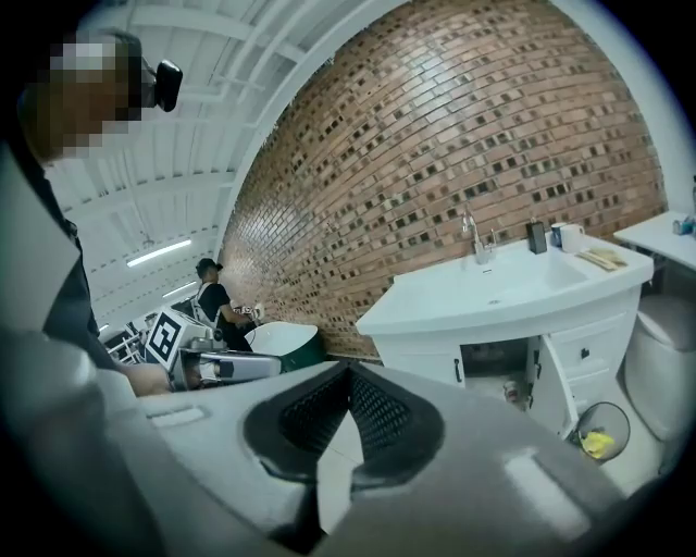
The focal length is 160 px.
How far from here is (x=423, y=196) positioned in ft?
2.514

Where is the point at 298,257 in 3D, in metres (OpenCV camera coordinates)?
(-0.485, -0.193, 1.514)

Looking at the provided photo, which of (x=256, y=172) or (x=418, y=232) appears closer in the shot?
(x=418, y=232)

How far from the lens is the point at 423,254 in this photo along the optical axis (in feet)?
2.866

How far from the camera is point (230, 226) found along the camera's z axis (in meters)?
2.282

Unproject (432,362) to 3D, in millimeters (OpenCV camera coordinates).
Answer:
(314, 325, 545)

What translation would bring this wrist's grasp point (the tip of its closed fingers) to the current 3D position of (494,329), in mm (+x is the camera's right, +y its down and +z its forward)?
(428, 97, 268)

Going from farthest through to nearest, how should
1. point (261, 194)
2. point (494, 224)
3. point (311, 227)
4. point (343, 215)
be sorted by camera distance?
1. point (261, 194)
2. point (311, 227)
3. point (343, 215)
4. point (494, 224)

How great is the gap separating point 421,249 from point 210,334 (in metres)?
0.946

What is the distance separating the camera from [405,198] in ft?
2.702

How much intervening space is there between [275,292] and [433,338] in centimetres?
198.2

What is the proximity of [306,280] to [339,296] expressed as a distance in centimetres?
41.2

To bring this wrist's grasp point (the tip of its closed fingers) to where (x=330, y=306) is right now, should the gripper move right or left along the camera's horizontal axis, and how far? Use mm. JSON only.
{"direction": "left", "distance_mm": 173}

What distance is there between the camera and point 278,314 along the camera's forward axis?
2230 mm

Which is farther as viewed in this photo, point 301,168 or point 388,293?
point 301,168

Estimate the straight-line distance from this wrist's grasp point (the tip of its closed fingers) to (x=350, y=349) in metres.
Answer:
1.594

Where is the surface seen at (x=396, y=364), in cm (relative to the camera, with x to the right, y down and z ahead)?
(20.5, 38.3, 65.5)

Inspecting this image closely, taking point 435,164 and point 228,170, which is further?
point 228,170

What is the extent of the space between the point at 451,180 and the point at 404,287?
605 millimetres

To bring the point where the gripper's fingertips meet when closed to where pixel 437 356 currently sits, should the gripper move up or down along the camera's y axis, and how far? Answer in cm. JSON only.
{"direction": "down", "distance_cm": 23.4}

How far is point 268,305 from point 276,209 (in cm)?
149.9

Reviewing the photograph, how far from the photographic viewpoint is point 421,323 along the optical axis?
0.473 meters

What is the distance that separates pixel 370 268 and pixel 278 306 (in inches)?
61.93

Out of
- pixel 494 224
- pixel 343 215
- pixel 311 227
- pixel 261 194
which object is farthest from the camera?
pixel 261 194

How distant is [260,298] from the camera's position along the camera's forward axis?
243.7 cm

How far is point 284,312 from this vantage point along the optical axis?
2.106 meters

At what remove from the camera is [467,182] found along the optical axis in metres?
0.624
